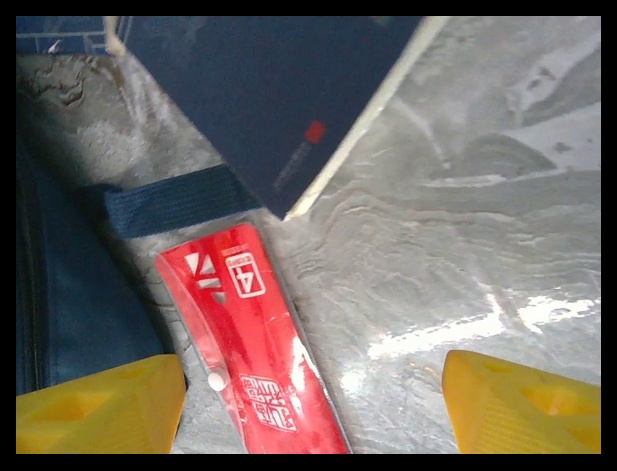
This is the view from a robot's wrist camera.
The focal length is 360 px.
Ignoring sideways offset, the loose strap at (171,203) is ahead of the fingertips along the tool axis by 82 millimeters.
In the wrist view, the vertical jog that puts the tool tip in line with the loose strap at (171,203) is 17 millimeters up.
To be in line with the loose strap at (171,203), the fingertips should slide 63 millimeters left.
